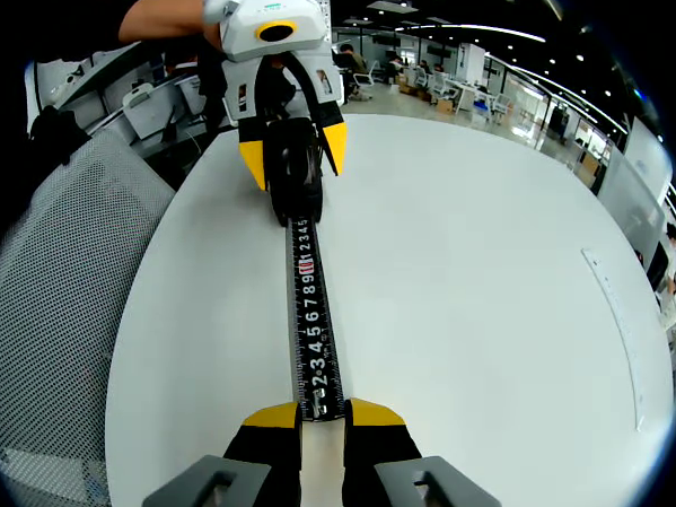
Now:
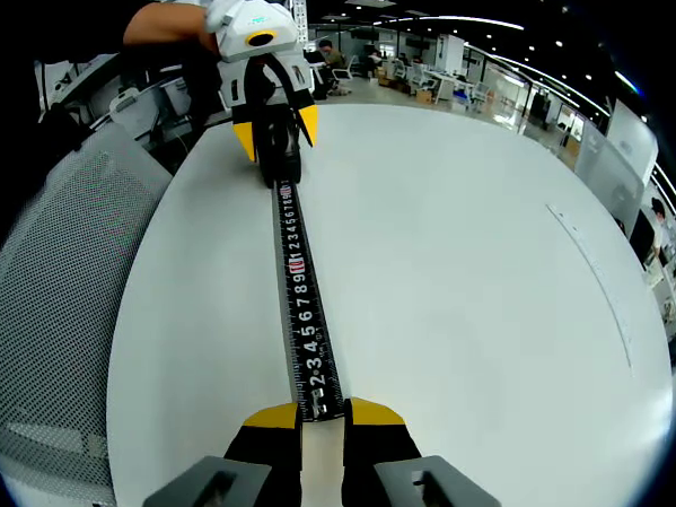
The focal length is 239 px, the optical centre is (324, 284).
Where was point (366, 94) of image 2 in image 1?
[386, 100]
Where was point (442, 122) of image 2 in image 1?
[476, 143]
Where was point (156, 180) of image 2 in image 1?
[158, 194]
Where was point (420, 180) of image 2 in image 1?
[461, 224]
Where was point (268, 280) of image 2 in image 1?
[278, 362]
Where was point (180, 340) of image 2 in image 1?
[178, 417]
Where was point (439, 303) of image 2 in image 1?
[473, 397]
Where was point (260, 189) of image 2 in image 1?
[272, 225]
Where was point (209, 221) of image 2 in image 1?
[210, 265]
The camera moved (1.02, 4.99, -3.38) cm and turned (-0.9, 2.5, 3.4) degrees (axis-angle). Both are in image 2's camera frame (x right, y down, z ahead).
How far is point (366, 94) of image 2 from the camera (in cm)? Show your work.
Same point in image 1: (386, 100)
Lens distortion: too large to triangulate
Estimated depth ≈ 288.9 cm
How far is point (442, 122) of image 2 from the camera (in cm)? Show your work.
Same point in image 1: (476, 143)
Lens distortion: too large to triangulate
Estimated depth ≈ 37.0 cm
